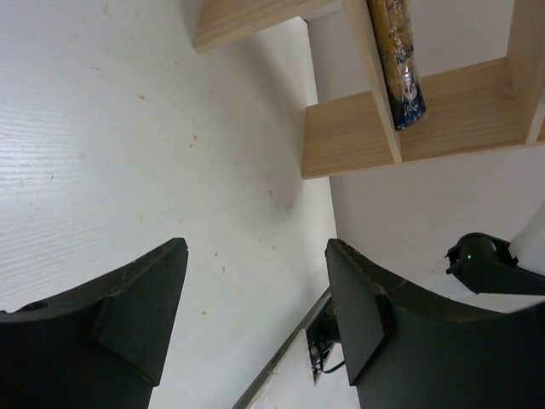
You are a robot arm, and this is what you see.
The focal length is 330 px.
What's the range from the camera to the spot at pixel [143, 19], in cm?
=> 36.3cm
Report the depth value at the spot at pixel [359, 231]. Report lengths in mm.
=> 998mm
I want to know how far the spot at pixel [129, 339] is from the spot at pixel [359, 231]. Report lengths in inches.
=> 37.7in
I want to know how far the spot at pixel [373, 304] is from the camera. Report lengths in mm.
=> 85mm
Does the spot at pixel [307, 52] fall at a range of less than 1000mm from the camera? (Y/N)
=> Y
